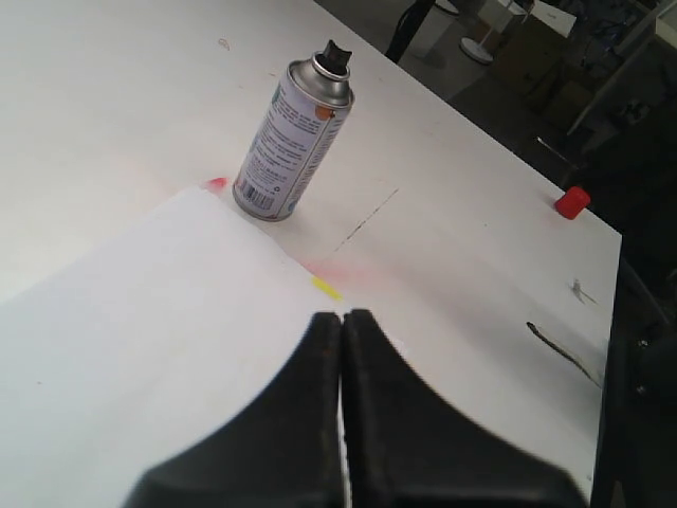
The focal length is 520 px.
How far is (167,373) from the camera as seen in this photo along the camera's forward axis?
0.331 metres

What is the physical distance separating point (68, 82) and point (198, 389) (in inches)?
12.49

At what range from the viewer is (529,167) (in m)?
0.806

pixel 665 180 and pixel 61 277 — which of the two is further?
pixel 665 180

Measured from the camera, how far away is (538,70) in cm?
342.3

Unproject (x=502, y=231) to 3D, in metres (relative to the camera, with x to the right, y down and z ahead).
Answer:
(0.205, 0.001, 0.643)

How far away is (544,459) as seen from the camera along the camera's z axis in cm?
42.7

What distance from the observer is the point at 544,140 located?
317.3cm

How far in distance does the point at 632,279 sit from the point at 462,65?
6.339 feet

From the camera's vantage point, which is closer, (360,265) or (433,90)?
(360,265)

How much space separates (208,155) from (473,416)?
0.328 metres

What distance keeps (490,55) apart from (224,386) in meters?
3.688

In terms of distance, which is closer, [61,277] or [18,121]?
[61,277]

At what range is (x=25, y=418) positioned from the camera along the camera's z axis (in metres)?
0.280

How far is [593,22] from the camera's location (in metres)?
3.645

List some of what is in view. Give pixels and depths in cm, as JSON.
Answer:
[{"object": "small red cap", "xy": [571, 202], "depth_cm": 74.1}, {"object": "spray can", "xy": [292, 140], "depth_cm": 40.3}]

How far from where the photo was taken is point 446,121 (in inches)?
31.00

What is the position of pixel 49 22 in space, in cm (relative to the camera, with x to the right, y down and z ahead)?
(-28.6, -20.7, 52.3)
